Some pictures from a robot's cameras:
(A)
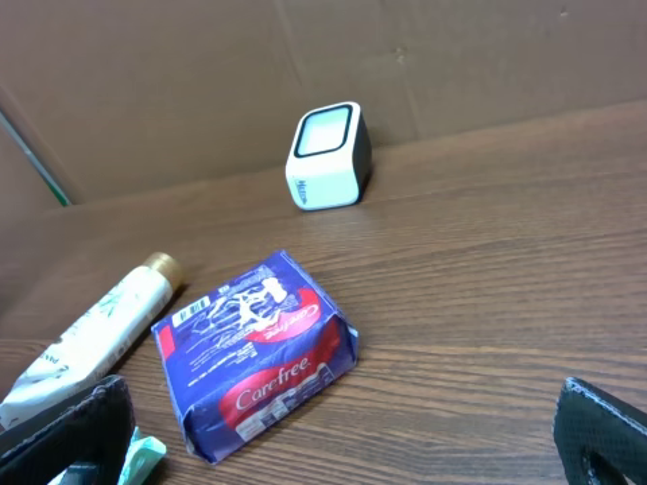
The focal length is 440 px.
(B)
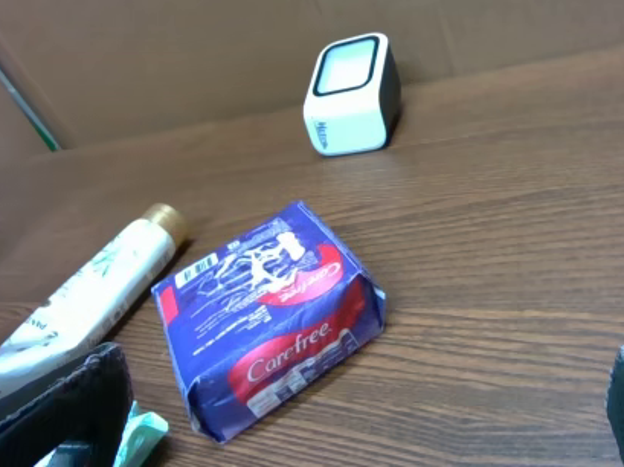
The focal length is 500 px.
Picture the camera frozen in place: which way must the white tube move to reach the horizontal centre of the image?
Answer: right
